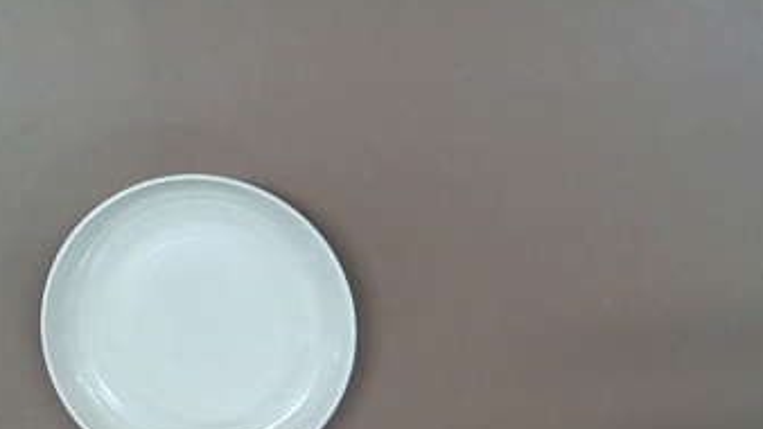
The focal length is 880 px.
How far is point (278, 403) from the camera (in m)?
0.580
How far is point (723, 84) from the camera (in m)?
0.545
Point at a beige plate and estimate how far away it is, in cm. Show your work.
Pixel: (197, 326)
Endpoints: (41, 328), (357, 328)
Apparent size = 357 - 41 = 316 px
Actual size: about 20.0 cm
Depth = focal length * actual size / apparent size = 880 * 20.0 / 316 = 55.7 cm
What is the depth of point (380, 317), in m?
0.575
